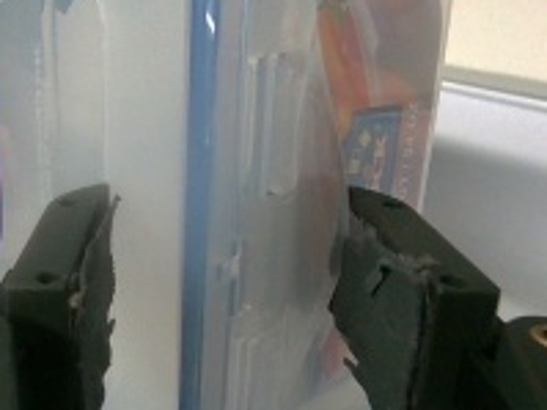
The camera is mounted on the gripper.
[request] How much distance lies between the surface at (531, 116) and the surface at (23, 326), point to point?
[reply] Just about 23.0 cm.
[request] Range to the surface at (375, 56)?
[reply] Depth: 10.6 cm.
[request] Report the depth value at the surface at (248, 4).
[reply] 7.7 cm.
